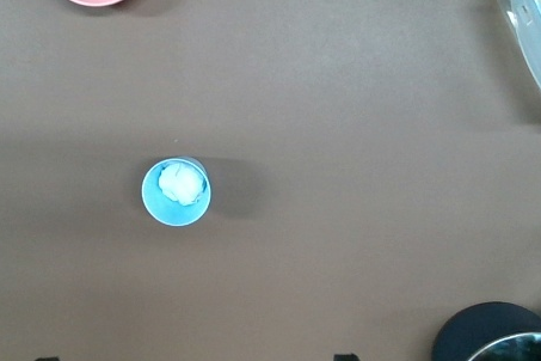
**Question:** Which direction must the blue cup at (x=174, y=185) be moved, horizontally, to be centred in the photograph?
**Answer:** Right

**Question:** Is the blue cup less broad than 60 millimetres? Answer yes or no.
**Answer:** No

